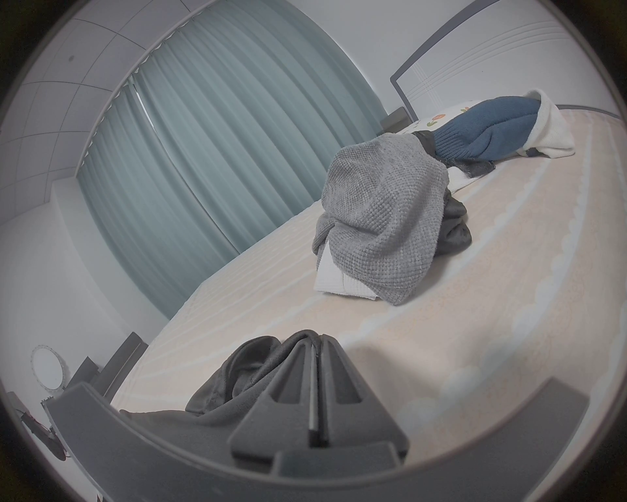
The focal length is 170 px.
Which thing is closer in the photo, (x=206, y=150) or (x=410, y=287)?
(x=410, y=287)

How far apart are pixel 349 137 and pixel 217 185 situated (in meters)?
1.126

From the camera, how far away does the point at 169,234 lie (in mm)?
1307

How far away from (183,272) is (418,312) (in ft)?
6.422

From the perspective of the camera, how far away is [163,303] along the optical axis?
165.4 cm

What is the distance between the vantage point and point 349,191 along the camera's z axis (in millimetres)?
173

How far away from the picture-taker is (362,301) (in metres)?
0.159

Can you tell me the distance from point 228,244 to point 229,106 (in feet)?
3.725

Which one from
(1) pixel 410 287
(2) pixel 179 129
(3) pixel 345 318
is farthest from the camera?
(2) pixel 179 129

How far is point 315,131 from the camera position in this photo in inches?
44.00

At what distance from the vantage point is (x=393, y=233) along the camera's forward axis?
0.112 metres

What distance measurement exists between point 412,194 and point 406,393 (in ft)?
0.436

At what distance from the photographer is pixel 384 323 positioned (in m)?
0.125

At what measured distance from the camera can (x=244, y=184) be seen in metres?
1.205

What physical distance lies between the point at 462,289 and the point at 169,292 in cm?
237.5

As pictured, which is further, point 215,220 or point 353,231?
point 215,220

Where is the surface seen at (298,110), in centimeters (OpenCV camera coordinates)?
(-11.0, -105.7, 104.8)

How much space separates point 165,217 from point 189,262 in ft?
1.590

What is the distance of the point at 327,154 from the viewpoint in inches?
46.64

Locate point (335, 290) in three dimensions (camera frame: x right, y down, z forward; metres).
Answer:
(0.023, 0.041, 0.170)

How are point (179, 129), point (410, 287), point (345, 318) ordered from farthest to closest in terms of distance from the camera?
point (179, 129), point (345, 318), point (410, 287)

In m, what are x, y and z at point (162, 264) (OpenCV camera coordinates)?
(-1.601, 0.143, 1.429)

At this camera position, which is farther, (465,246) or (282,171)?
(282,171)
